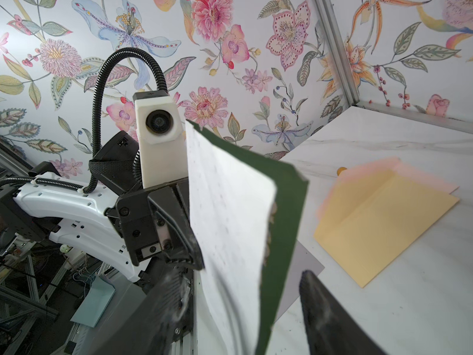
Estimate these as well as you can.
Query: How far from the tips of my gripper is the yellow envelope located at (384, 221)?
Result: 406 millimeters
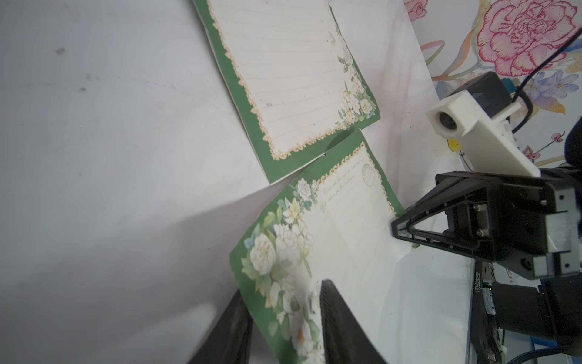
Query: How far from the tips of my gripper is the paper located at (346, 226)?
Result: 77 millimeters
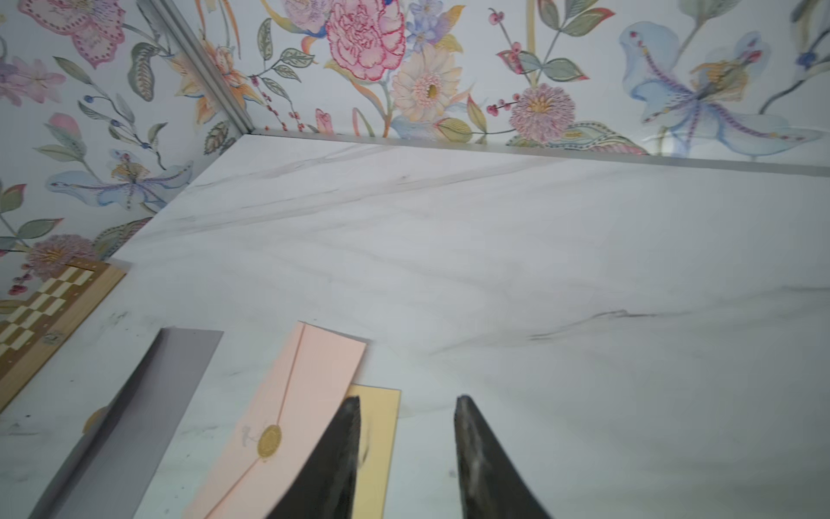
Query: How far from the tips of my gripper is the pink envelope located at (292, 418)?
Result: 262 millimeters
